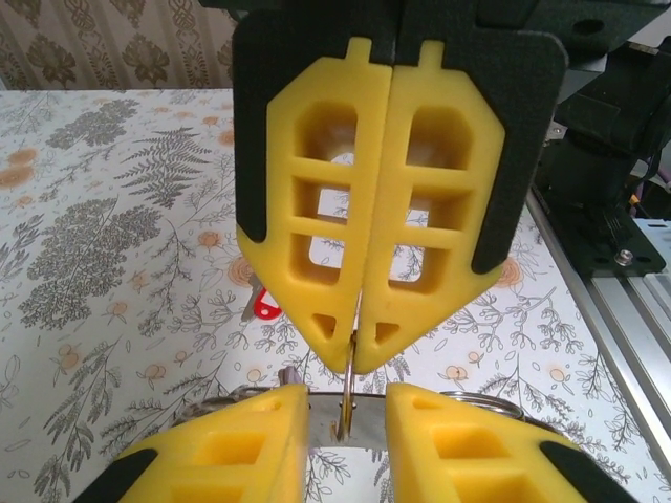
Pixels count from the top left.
Question: Determine whether pixel x=52, y=27 is positioned farther from the camera than pixel x=481, y=455.
[A] Yes
[B] No
Answer: [A]

Question: What's the distance from my viewpoint to pixel x=265, y=329?
[A] 63 centimeters
[B] 30 centimeters
[C] 93 centimeters
[D] 43 centimeters
Answer: [B]

Question: Find the distance between pixel x=146, y=252 and the camera.
[A] 8 centimeters
[B] 16 centimeters
[C] 35 centimeters
[D] 4 centimeters
Answer: [C]

Question: Identify whichever of pixel x=528, y=353 and pixel x=47, y=108 lies farther from the camera.
[A] pixel x=528, y=353
[B] pixel x=47, y=108
Answer: [B]

Question: Measure how far pixel x=146, y=252 and pixel x=265, y=329 are from each other.
[A] 2 centimeters
[B] 7 centimeters
[C] 14 centimeters
[D] 4 centimeters
Answer: [C]

Question: camera to pixel x=386, y=460 distance pls
[A] 23 centimeters
[B] 15 centimeters
Answer: [A]

Question: Let me check the distance from pixel x=481, y=455 to pixel x=47, y=108.
[A] 127 centimeters
[B] 35 centimeters
[C] 67 centimeters
Answer: [C]

